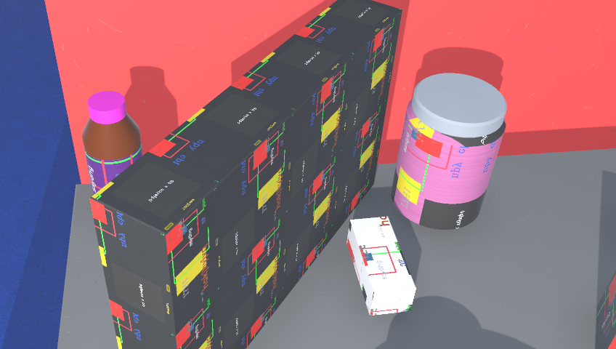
measured depth of the jar at pixel 448,150	575 mm
measured depth of the bottle at pixel 110,138	578 mm
distance from camera to the box at pixel 380,266	561 mm
more remote of point 314,259 and point 225,342	Point 314,259
point 66,209 observed depth	1726 mm
depth to point 379,196	671 mm
point 599,304 depth (from camera)	575 mm
point 299,91 observed depth	461 mm
